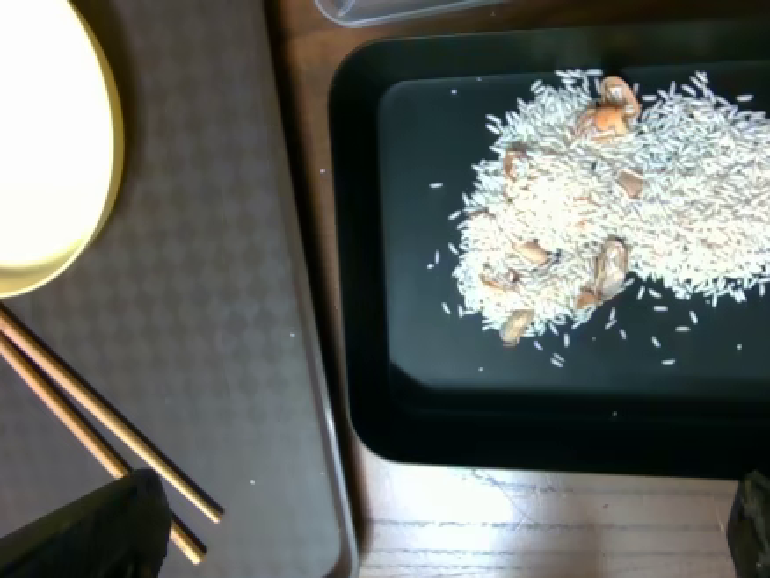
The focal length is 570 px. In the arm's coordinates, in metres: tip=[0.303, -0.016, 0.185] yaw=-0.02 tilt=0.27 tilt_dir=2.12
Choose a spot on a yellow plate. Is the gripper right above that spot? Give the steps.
Yellow plate: at (2, 115)
Spot straight below the gripper: (502, 308)
Gap right in the image: about -0.268 m
Gap up in the image: about 0.095 m
Image right, in the arm's axes = (cos(yaw), sin(yaw)) = (cos(-0.02), sin(-0.02)) = (1.000, -0.020)
Image up, in the arm's axes = (-sin(yaw), cos(yaw)) = (0.020, 1.000)
Move = gap right * image right + gap up * image up = -0.268 * (1.000, -0.020) + 0.095 * (0.020, 1.000) = (-0.266, 0.100) m
Goal = tip + move = (0.303, -0.016) + (-0.266, 0.100) = (0.037, 0.084) m
Length of the move = sqrt((-0.266)^2 + 0.100^2) = 0.284 m
Lined up (within 0.02 m)? 0.284 >= 0.02, so no
